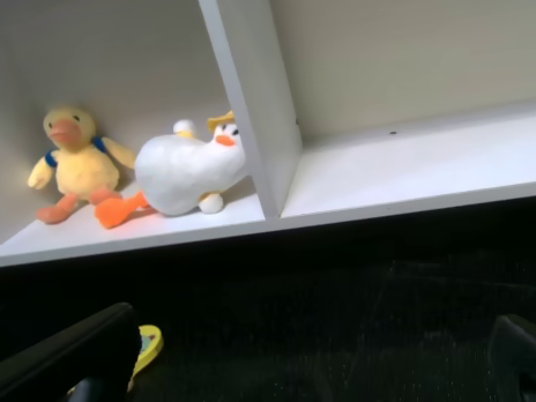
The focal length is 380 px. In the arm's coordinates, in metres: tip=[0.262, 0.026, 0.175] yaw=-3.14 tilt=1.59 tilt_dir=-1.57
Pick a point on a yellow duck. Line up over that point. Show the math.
Yellow duck: at (81, 161)
Where the gripper would land: below the image
Offset right in the image ≈ -0.287 m
Offset up in the image ≈ 0.317 m
Image right, in the arm's axes = (cos(yaw), sin(yaw)) = (cos(-3.14), sin(-3.14)) = (-1.000, -0.002)
Image up, in the arm's axes = (-sin(yaw), cos(yaw)) = (0.002, -1.000)
Move = offset right · image right + offset up · image up = -0.287 · (-1.000, -0.002) + 0.317 · (0.002, -1.000) = (0.288, -0.316) m
New position = tip + move = (0.262, 0.026) + (0.288, -0.316) = (0.550, -0.290) m
Distance to move = √(0.288² + (-0.316)²) = 0.428 m
Lined up to begin with (within 0.02 m)? 0.428 ≥ 0.02, so no
